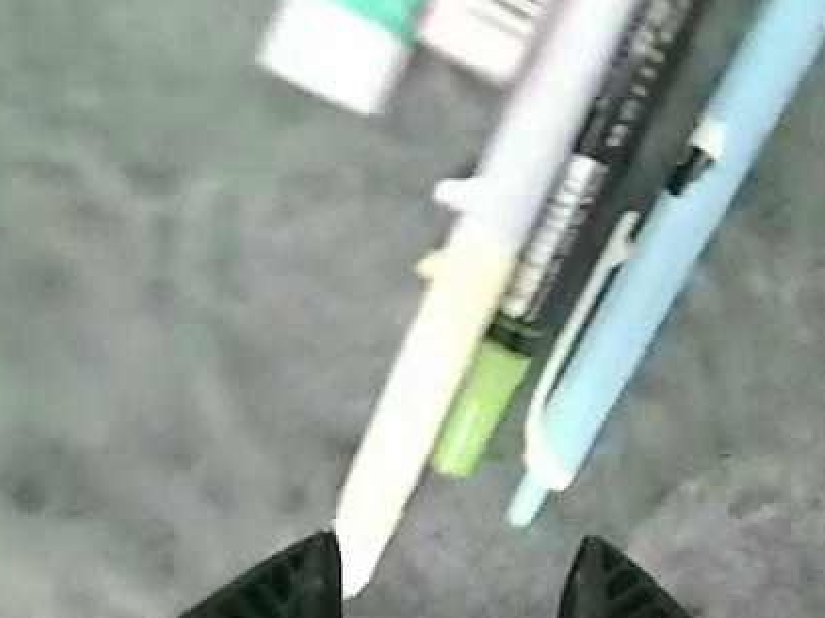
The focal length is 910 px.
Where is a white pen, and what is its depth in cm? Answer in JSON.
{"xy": [544, 112], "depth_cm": 15.8}
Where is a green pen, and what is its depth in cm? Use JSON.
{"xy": [578, 217], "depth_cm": 16.6}
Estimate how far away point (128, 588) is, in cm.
18.8
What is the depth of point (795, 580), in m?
0.18
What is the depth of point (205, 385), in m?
0.17
